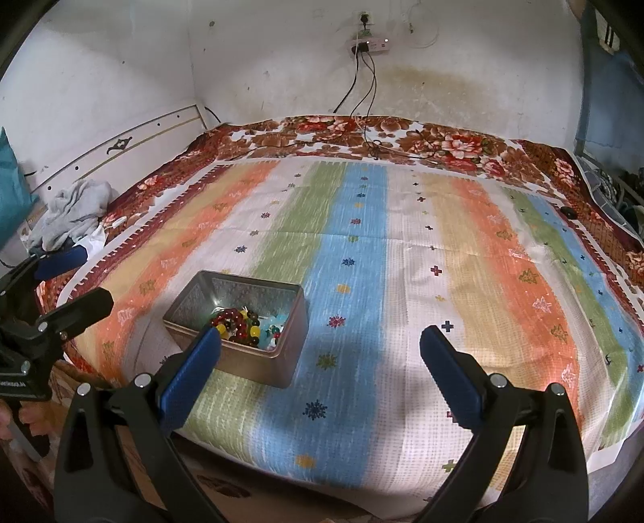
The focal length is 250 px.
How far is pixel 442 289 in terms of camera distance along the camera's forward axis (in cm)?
33.3

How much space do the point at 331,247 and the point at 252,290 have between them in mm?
177

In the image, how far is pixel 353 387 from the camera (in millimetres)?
228

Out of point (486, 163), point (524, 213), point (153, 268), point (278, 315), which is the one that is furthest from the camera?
point (486, 163)

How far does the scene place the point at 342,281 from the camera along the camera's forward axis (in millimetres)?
357

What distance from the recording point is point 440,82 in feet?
2.626

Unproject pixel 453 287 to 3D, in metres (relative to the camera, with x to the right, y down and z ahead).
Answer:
(0.196, 0.041, 0.332)

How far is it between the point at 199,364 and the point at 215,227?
1.492ft

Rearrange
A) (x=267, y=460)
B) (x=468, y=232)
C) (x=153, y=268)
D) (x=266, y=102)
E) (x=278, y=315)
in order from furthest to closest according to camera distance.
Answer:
(x=266, y=102) → (x=468, y=232) → (x=153, y=268) → (x=278, y=315) → (x=267, y=460)

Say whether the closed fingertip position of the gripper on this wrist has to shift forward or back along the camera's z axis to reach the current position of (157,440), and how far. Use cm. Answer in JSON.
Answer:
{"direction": "back", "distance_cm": 9.0}

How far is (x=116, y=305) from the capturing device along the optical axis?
1.023 feet

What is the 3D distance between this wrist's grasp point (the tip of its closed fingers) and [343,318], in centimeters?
17.9

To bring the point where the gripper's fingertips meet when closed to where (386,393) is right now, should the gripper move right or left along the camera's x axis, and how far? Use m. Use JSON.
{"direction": "right", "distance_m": 0.064}

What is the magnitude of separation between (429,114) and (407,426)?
1182mm

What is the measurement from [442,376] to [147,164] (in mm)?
1233

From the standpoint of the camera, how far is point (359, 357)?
0.255 metres

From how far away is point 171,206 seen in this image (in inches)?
23.53

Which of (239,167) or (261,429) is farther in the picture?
(239,167)

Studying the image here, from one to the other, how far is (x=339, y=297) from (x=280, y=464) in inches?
8.82

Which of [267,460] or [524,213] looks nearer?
[267,460]

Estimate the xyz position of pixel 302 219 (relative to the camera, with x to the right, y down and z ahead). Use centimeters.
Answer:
(-3.9, -8.3, 49.4)

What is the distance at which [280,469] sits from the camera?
17.2 cm

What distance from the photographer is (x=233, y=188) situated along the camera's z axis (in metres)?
0.636

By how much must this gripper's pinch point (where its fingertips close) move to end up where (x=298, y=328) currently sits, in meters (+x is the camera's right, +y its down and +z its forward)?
(-0.026, 0.034, 0.120)

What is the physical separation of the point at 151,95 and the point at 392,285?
1.363 meters

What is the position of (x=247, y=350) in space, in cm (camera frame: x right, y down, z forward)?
(-6.6, 7.9, 20.1)

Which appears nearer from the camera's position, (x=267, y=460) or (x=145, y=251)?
(x=267, y=460)
